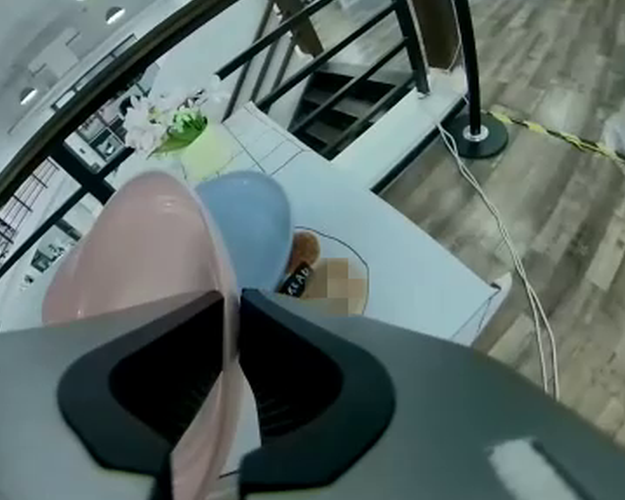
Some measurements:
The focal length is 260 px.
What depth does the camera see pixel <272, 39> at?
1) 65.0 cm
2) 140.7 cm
1
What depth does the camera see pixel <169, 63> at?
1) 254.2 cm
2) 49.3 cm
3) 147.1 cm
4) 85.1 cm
3
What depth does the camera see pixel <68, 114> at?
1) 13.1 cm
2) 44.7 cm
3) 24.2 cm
2
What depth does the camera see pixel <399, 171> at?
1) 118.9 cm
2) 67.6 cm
1
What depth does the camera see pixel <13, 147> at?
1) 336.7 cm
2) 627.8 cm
1
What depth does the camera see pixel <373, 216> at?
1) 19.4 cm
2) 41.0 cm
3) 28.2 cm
3
